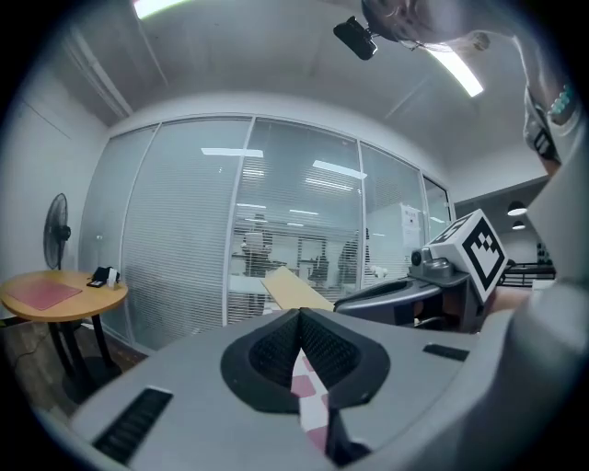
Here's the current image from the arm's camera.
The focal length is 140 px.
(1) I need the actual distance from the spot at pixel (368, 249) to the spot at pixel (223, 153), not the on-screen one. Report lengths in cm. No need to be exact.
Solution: 150
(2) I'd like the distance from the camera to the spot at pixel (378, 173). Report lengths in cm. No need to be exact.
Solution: 126
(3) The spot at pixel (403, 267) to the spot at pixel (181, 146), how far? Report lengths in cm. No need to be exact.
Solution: 245
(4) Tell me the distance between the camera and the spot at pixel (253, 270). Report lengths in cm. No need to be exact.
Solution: 96
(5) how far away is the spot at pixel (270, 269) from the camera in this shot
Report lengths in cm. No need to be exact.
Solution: 98
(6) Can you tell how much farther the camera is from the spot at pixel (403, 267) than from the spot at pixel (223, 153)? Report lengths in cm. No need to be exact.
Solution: 22
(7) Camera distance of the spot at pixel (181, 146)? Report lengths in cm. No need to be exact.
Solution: 92
